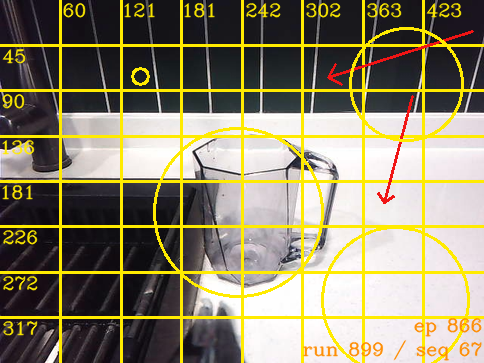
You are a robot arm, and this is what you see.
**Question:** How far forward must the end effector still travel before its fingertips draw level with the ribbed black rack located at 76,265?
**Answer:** Moving straight along its axis, the tool tip reaches the level of the ribbed black rack located at 76,265 after 21.4 cm.

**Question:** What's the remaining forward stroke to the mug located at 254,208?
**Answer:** Measured along the approach axis, the fingertips are short of the mug located at 254,208 by 14.5 cm.

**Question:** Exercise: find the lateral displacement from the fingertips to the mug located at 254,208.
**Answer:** The TCP must translate sideways to align with the mug located at 254,208, by 1.2 cm right.

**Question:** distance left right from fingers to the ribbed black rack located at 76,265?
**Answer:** Measured left/right from the fingertips, the ribbed black rack located at 76,265 sits 18.6 cm left.

